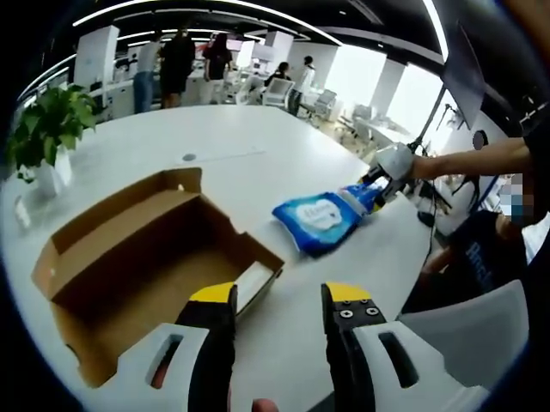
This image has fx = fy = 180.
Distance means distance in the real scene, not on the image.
Input: Distance of point (278, 264) relative to point (351, 136)?
Output: 4.11 m
Input: Let me know the depth of point (384, 93).
Output: 3.62 m
Input: Which of these is closer to the viewer: point (289, 137) or point (237, 95)?
Output: point (289, 137)
